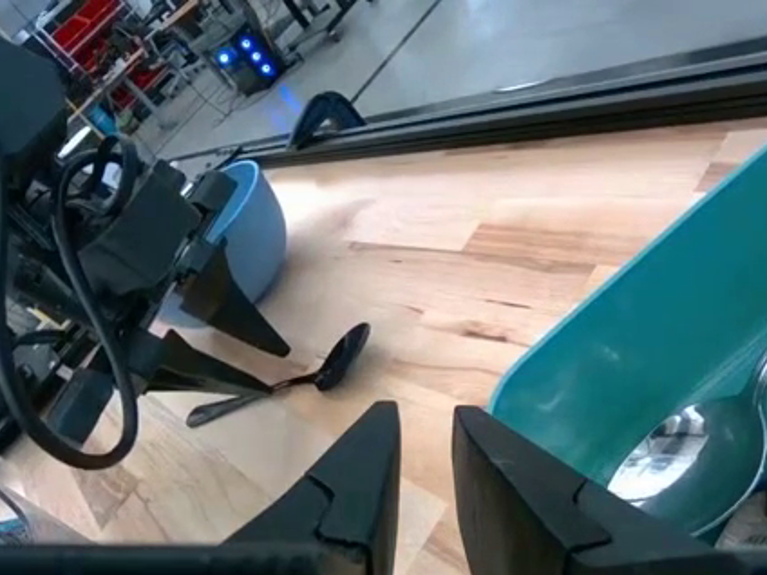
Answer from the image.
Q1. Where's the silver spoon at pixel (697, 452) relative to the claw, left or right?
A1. My answer: right.

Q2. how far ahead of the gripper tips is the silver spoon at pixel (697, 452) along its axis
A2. About 5.1 centimetres.

